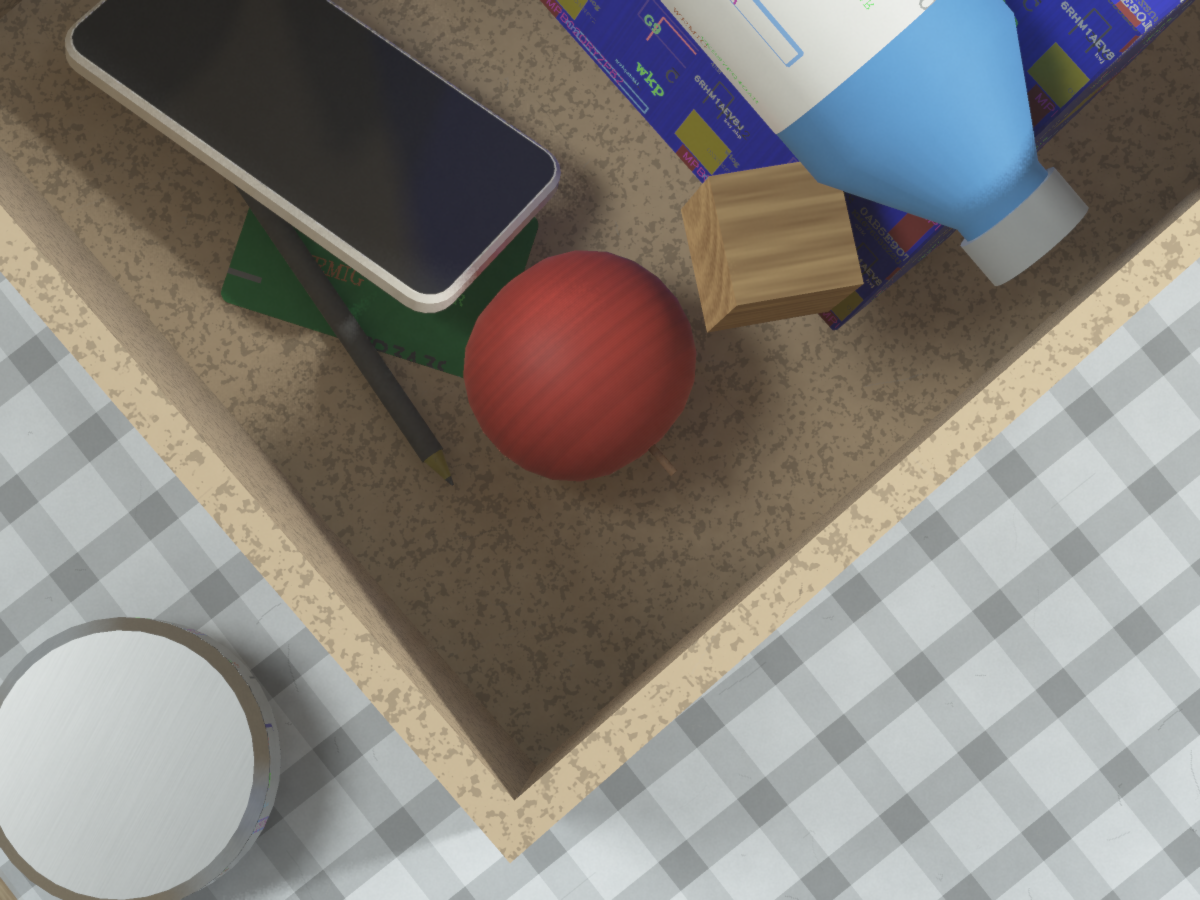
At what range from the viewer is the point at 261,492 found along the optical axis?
24.14 inches

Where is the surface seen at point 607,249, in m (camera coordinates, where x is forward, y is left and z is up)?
(0.794, -0.002, 0.061)

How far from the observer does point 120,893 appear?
745 millimetres

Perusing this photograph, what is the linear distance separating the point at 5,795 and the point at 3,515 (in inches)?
3.56

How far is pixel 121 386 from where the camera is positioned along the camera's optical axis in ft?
1.876

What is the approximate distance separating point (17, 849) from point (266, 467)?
0.134 m

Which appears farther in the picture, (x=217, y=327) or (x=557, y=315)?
(x=217, y=327)

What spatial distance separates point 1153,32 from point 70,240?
0.991 ft

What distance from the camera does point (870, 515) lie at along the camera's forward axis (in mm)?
570

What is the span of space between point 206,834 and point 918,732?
0.214 metres

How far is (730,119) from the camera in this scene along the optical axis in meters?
0.743

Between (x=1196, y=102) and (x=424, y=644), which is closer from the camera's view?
(x=424, y=644)

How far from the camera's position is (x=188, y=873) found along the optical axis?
746mm

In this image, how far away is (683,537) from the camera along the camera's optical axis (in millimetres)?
786

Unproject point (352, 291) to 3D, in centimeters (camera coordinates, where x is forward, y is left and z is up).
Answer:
(79.2, 7.5, 4.8)

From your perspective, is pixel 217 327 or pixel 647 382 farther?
pixel 217 327

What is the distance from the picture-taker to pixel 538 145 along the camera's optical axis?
0.774 meters
